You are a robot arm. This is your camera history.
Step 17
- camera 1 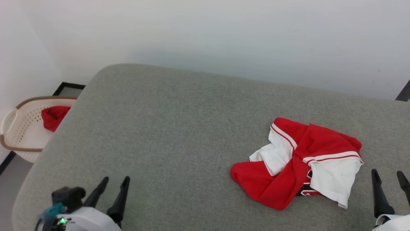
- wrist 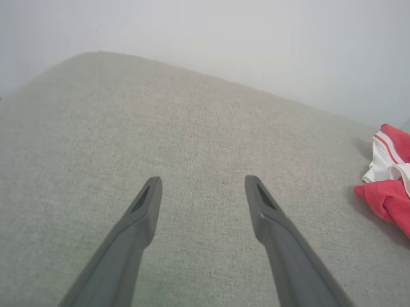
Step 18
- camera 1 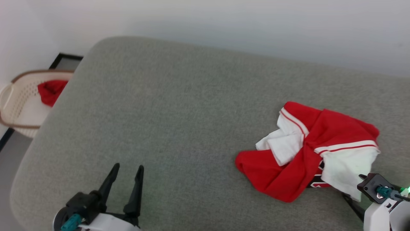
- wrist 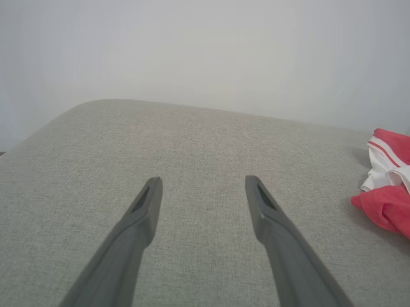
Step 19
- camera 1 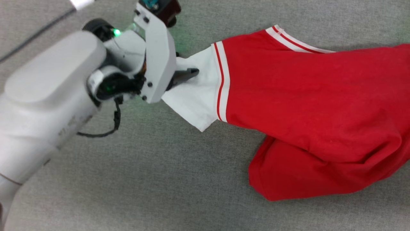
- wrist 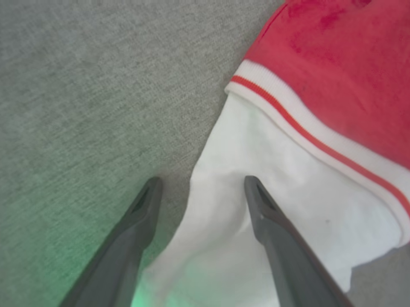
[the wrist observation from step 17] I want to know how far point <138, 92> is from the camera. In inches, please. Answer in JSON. {"result_in": 13.2}
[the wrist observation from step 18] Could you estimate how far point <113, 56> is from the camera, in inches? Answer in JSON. {"result_in": 23.9}
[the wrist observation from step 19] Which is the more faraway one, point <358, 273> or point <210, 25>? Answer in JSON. {"result": "point <358, 273>"}
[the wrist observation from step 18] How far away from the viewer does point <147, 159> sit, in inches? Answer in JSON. {"result_in": 11.6}
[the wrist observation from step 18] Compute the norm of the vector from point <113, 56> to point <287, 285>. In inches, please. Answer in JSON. {"result_in": 27.4}
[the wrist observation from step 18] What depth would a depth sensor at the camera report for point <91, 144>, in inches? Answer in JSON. {"result_in": 12.6}
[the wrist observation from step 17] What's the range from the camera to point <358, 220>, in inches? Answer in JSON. {"result_in": 9.8}
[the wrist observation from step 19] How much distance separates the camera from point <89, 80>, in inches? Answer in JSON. {"result_in": 3.8}
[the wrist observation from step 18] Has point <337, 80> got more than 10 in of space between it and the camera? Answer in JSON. {"result": true}
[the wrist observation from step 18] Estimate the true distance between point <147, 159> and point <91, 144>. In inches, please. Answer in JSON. {"result_in": 3.9}
